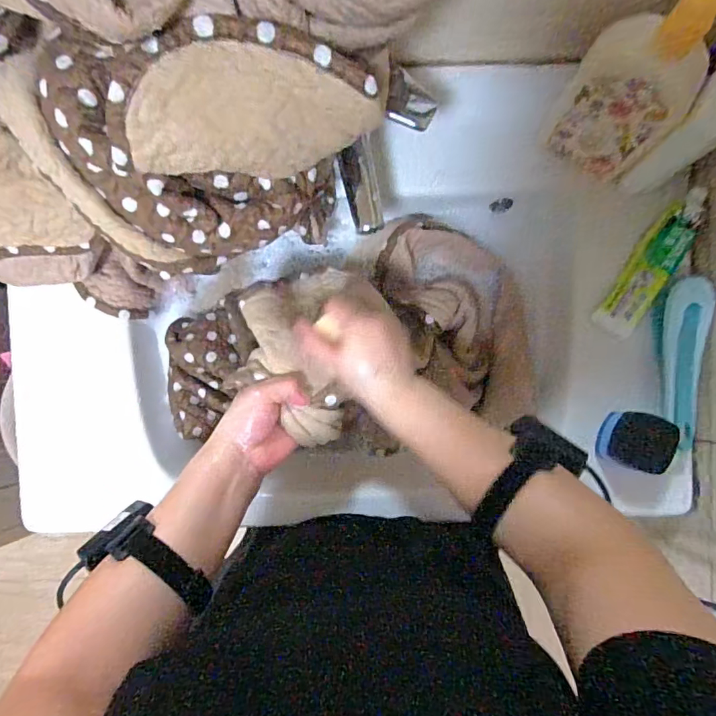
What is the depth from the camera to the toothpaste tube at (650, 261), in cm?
53.1
